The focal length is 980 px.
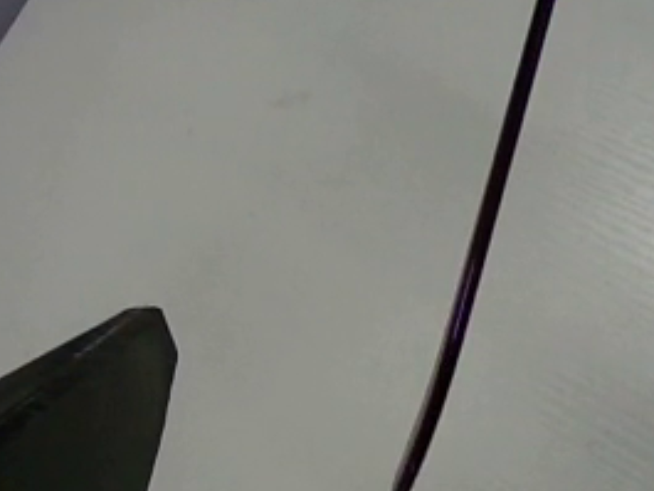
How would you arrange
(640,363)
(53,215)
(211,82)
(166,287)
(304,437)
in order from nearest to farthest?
(640,363) < (304,437) < (166,287) < (211,82) < (53,215)

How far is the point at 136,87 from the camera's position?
0.567 m

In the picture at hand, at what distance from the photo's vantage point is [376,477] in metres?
0.391

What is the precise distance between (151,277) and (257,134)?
0.090m

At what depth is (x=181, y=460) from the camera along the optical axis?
0.452m

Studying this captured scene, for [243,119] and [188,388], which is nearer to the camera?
[188,388]

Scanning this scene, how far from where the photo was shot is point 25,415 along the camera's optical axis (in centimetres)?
10.5

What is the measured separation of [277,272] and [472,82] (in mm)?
125

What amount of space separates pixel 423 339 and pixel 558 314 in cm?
6.0

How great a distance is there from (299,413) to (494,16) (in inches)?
7.73

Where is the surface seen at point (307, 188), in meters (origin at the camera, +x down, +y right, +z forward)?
(-0.027, -0.009, 0.463)

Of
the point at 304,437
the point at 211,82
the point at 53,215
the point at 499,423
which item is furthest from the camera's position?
the point at 53,215

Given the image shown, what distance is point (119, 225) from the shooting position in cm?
53.4

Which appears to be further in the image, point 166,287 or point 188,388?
point 166,287

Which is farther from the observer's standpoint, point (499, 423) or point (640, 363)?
point (499, 423)

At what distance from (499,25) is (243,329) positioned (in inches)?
7.15

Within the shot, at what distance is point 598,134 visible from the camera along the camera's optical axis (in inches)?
15.04

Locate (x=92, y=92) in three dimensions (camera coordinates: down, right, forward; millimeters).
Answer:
(-91, -138, 589)

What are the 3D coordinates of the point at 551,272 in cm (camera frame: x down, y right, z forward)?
(1.0, 8.8, 37.4)

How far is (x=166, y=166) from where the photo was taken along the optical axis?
0.528 m

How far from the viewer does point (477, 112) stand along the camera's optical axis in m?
0.421

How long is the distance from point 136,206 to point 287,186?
102 millimetres

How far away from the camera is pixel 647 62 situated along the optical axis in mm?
379
